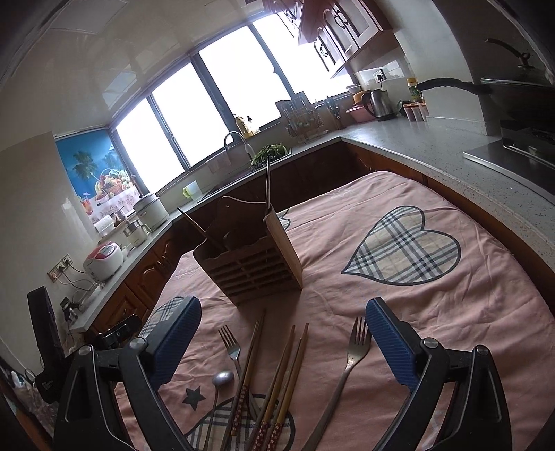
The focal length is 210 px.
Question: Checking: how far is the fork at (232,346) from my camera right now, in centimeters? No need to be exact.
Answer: about 31 cm

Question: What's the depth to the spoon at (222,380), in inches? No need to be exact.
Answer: about 10 in

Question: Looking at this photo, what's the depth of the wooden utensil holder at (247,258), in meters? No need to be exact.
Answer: about 0.34 m

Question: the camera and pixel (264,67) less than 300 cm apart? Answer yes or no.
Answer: yes

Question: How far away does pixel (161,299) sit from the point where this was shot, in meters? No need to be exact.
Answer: about 0.56 m

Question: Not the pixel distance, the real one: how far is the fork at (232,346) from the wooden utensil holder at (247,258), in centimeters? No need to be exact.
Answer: about 15 cm

